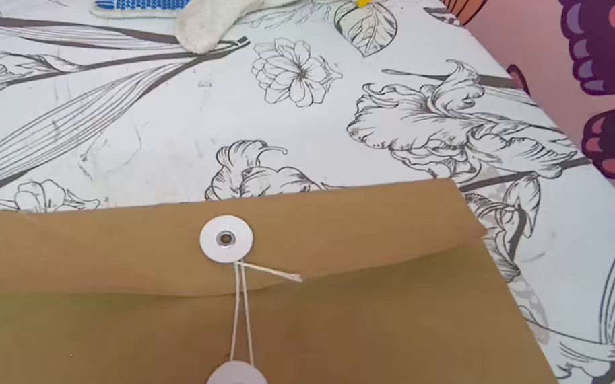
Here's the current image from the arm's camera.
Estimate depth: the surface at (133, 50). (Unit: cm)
28.4

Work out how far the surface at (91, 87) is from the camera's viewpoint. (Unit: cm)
25.8

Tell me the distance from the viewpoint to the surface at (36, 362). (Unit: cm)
15.9

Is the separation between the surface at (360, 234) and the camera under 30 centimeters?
yes

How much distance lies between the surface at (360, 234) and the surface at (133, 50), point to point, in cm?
18.5

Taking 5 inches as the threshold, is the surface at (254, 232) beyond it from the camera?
yes

